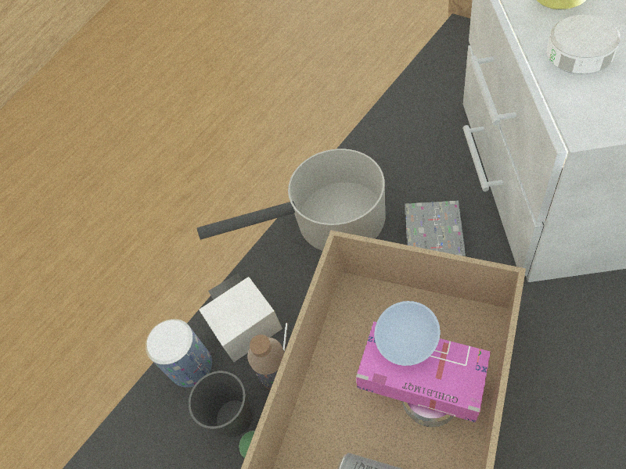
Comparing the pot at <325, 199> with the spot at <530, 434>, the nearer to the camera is the spot at <530, 434>.
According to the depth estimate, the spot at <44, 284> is 2286mm from the camera.
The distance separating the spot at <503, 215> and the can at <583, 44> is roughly 335mm.
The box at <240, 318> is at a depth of 914mm.
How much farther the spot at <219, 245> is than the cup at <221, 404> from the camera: 1362mm.
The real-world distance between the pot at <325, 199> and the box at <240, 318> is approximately 310mm.
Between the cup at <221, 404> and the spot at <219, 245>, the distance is 1399mm.
